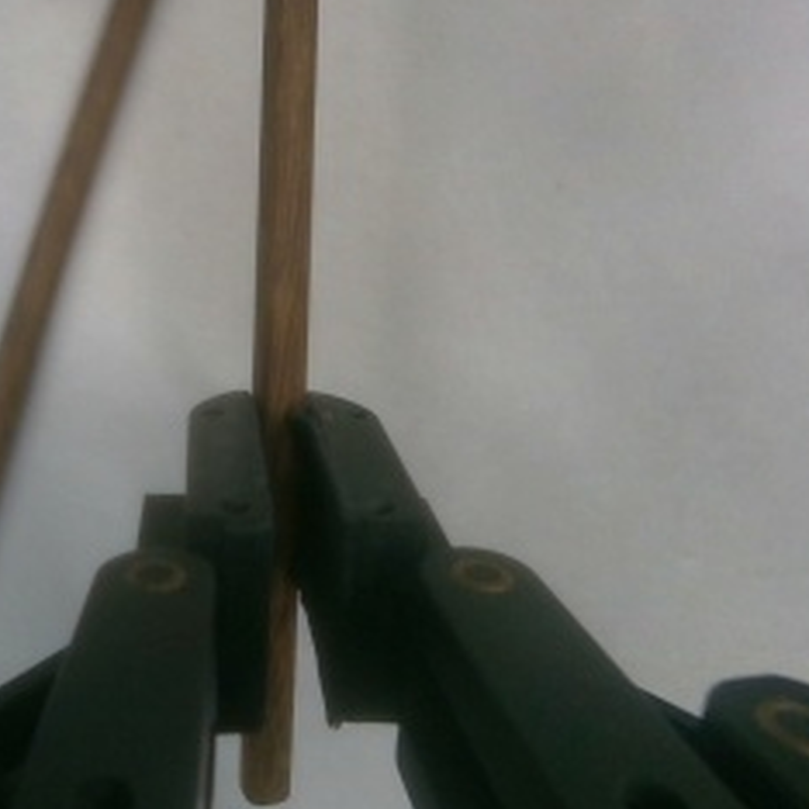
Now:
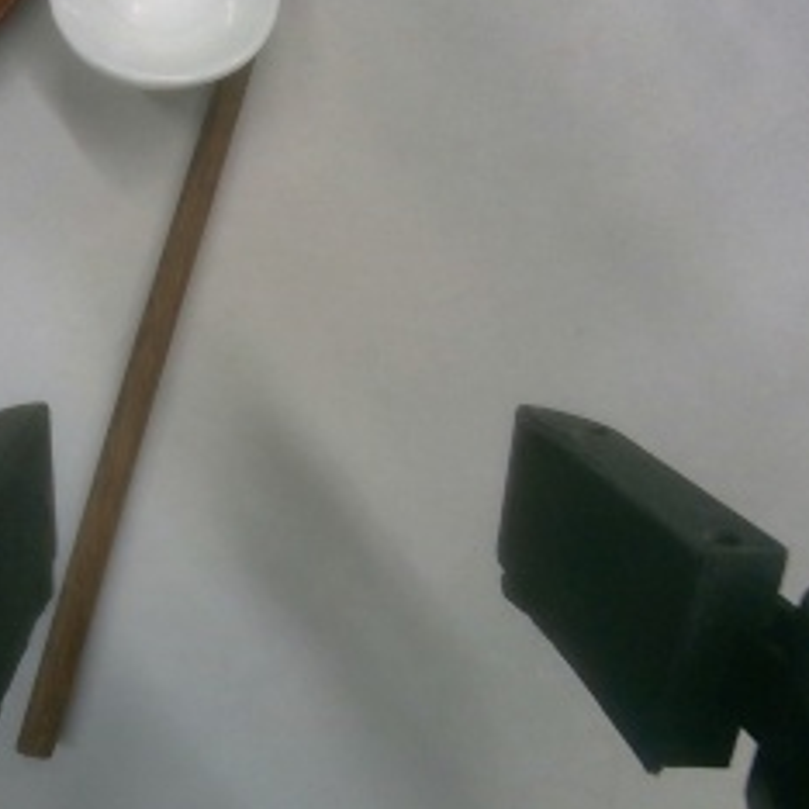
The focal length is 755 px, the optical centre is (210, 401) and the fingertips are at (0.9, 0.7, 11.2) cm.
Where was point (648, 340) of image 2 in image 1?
[635, 202]
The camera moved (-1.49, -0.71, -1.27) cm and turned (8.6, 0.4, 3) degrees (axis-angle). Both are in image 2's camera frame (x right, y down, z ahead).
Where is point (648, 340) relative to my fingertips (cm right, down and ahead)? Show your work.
Same point in image 1: (635, 202)
Lens distortion: small
With the camera's turn undone = (635, 202) rotated by (-8.6, -0.4, -3) degrees = (608, 299)
Disparity in y = 299 − 340 = -41 px
Pixels from centre = 299 − 401 = -102 px
Depth = (focal length × move down − pixels from centre × move ahead) / disparity = (755 × (-0.71) − (-102) × (-1.27)) / (-41) = (-536.05 − 129.54) / (-41) = -665.59 / (-41) = 16.2 cm
Right of the camera = (x − centre x) × depth / focal length = (648 − 210) × 16.2 / 755 = 9.4 cm
Down from the camera = (y − centre y) × depth / focal length = (340 − 401) × 16.2 / 755 = -1.3 cm
From the fingertips = (right, down, depth) − fingertips = (9.4, -1.3, 16.2) − (0.9, 0.7, 11.2) = (8.5, -2.0, 5.0) cm
Between the fingers? no
